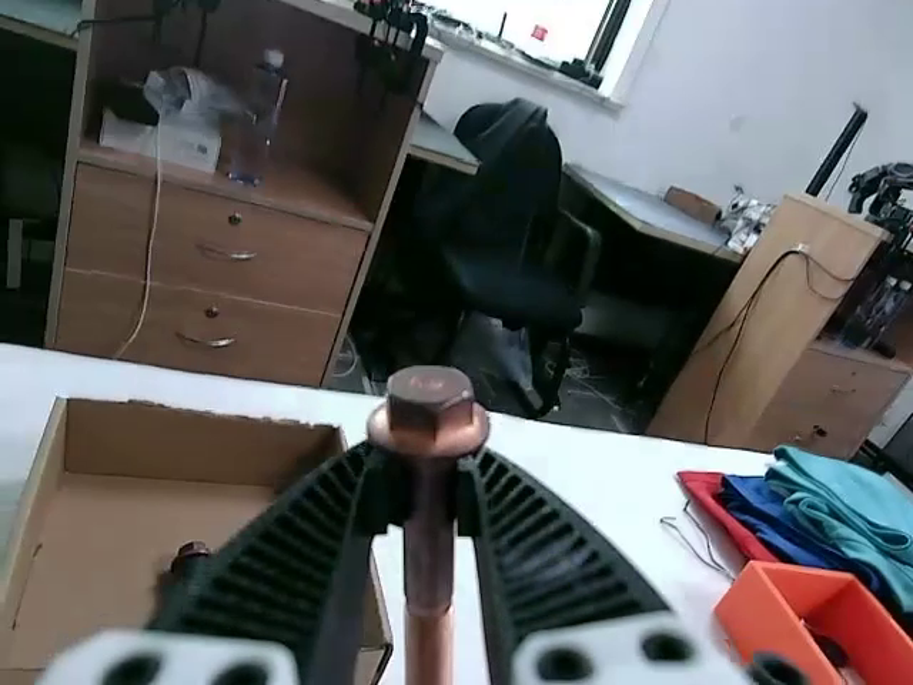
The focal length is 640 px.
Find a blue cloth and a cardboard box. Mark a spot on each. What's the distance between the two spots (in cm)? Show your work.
Blue cloth: pixel (842, 503), depth ≈ 54.1 cm
Cardboard box: pixel (131, 478), depth ≈ 38.1 cm
Gap across the image ≈ 51.7 cm
Depth gap = 54.1 - 38.1 = 16.0 cm
Distance = √(gap across the image² + depth gap²) = √(51.7² + 16.0²) = 54.1 cm
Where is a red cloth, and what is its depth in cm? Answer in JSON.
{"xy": [705, 484], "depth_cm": 62.0}
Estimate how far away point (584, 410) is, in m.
2.43
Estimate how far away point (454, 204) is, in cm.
207.5
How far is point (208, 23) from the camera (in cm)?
160.1
